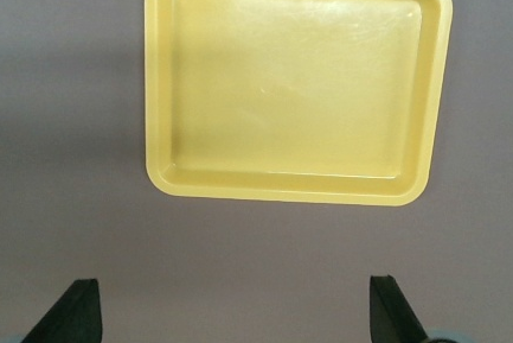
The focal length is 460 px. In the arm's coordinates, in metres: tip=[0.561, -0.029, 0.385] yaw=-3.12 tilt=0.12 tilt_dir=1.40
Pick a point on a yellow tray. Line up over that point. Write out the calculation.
Yellow tray: pixel (293, 87)
Going straight down, the gripper lands at: (260, 92)
Offset right in the image ≈ 0.038 m
Offset up in the image ≈ 0.006 m
Image right, in the arm's axes = (cos(yaw), sin(yaw)) = (cos(-3.12), sin(-3.12)) = (-1.000, -0.022)
Image up, in the arm's axes = (-sin(yaw), cos(yaw)) = (0.022, -1.000)
Move = offset right × image right + offset up × image up = 0.038 × (-1.000, -0.022) + 0.006 × (0.022, -1.000) = (-0.038, -0.007) m
Target = tip + move = (0.561, -0.029) + (-0.038, -0.007) = (0.523, -0.036) m
Distance to move = √((-0.038)² + (-0.007)²) = 0.039 m
Lined up to begin with (within 0.02 m)? 0.039 ≥ 0.02, so no
